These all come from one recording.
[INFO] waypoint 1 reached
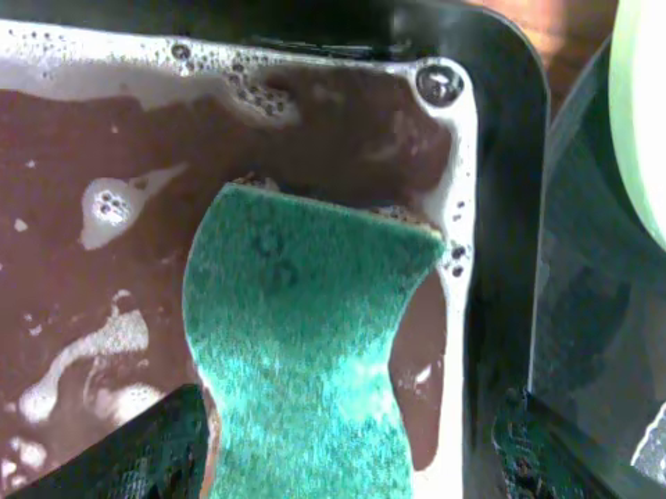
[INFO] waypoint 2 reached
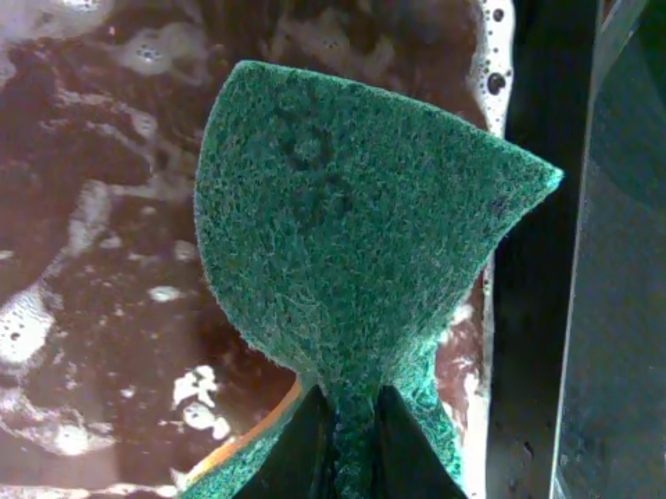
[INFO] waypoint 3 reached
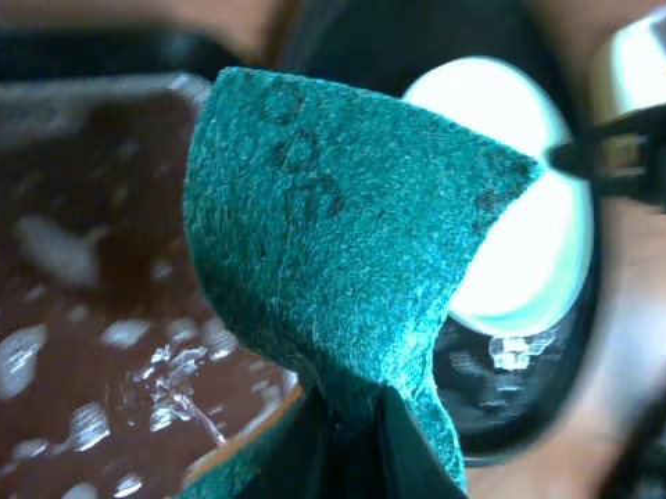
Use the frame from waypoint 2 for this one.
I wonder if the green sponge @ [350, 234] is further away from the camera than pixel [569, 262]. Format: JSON {"result": false}
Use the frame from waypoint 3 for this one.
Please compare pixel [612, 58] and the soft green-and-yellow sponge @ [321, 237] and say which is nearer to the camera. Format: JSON {"result": "soft green-and-yellow sponge @ [321, 237]"}
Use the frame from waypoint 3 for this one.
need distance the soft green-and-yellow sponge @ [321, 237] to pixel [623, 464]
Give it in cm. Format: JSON {"result_cm": 50.0}
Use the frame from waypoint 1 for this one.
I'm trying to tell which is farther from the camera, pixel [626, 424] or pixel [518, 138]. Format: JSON {"result": "pixel [626, 424]"}
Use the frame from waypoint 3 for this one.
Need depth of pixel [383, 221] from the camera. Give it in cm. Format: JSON {"result_cm": 8.4}
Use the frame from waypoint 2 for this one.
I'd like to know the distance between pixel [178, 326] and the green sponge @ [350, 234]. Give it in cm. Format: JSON {"result_cm": 7.2}
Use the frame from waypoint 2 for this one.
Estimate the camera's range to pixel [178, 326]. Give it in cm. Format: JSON {"result_cm": 12.9}
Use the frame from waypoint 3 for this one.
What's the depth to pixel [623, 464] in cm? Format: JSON {"result_cm": 42.9}
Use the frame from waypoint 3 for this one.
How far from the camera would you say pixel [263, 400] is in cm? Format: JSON {"result_cm": 21.0}
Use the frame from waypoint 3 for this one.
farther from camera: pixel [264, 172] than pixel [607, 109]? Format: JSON {"result": false}
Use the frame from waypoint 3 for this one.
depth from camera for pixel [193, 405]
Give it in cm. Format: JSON {"result_cm": 19.3}
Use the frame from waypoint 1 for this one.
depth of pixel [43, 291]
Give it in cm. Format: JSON {"result_cm": 13.4}
